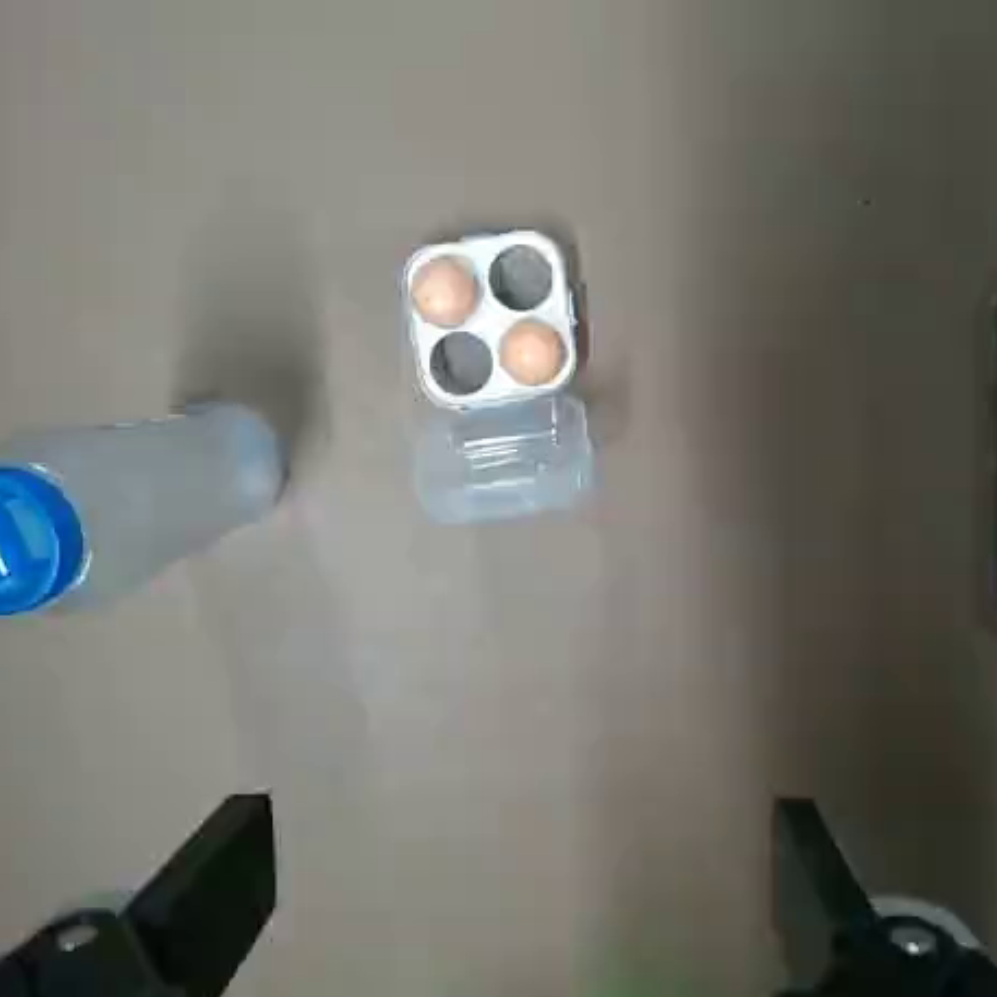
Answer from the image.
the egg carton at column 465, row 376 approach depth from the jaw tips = 41cm
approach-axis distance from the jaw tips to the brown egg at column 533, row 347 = 38cm
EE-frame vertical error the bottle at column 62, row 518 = up by 3cm
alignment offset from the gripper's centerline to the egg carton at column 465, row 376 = left by 7cm, then up by 10cm
